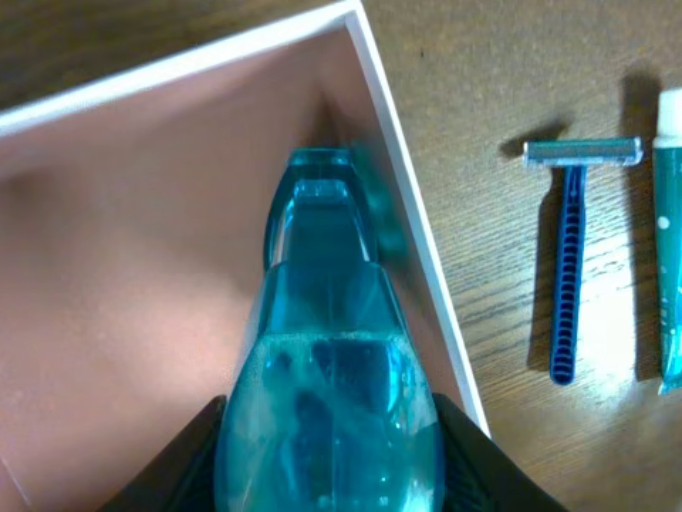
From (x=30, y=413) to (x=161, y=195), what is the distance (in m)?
0.116

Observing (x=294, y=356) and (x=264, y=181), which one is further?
(x=264, y=181)

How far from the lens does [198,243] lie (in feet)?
0.647

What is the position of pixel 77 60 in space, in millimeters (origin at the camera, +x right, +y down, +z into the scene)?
(-104, -77, 179)

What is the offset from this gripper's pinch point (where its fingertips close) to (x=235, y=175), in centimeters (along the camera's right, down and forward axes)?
(-4.3, -6.8, 9.8)

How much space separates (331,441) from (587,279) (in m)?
0.196

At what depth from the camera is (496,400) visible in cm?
23.1

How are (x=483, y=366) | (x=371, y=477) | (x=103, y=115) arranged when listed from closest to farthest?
1. (x=371, y=477)
2. (x=103, y=115)
3. (x=483, y=366)

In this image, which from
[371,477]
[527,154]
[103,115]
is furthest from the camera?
[527,154]

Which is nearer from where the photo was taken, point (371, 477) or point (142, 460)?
point (371, 477)

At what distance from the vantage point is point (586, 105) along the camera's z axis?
0.205 metres

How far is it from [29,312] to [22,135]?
7.3cm

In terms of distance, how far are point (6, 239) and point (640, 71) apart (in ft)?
0.927

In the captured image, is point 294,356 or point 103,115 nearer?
point 294,356

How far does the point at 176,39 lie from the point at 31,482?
209 millimetres

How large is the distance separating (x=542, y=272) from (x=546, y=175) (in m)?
0.045

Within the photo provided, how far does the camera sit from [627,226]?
0.219 m

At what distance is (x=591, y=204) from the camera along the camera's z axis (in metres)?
0.215

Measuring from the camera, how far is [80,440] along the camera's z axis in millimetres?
210

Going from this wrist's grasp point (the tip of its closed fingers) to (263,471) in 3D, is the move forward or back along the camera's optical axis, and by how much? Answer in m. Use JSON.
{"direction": "back", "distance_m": 0.026}

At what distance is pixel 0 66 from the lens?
0.578 ft

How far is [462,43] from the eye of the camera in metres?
0.194

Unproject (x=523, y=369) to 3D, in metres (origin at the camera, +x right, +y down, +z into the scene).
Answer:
(0.091, 0.056, 0.229)

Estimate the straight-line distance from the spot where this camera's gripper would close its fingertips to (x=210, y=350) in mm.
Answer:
127

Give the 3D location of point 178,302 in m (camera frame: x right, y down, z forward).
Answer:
(-0.071, 0.020, 0.202)

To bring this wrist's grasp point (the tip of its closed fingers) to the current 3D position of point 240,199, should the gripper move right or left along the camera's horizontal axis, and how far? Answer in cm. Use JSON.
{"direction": "left", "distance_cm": 4.1}

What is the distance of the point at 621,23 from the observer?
0.199 meters
